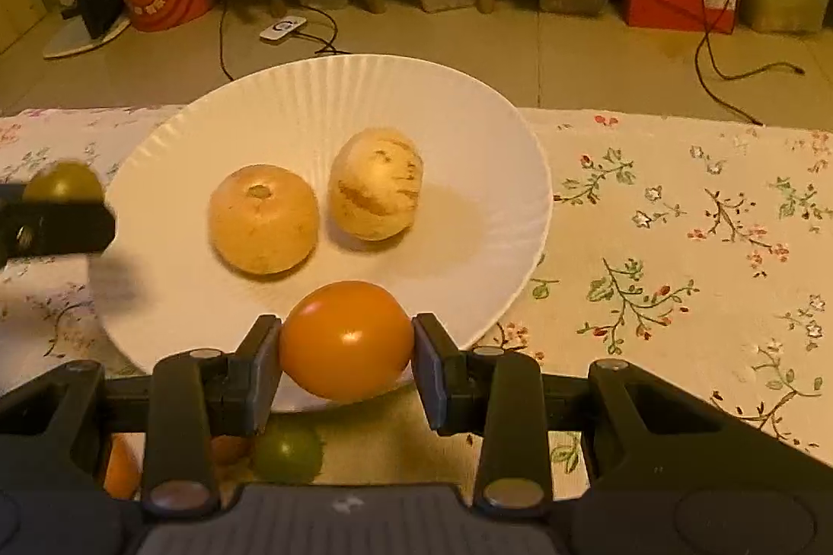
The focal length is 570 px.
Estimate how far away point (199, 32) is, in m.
1.231
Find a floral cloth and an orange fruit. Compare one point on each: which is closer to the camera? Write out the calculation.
Floral cloth: pixel (732, 253), depth ≈ 21.9 cm
Orange fruit: pixel (347, 340), depth ≈ 12.9 cm
Compare the depths: 12.9 < 21.9
Answer: orange fruit
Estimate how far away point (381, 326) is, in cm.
13.1
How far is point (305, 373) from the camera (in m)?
0.131
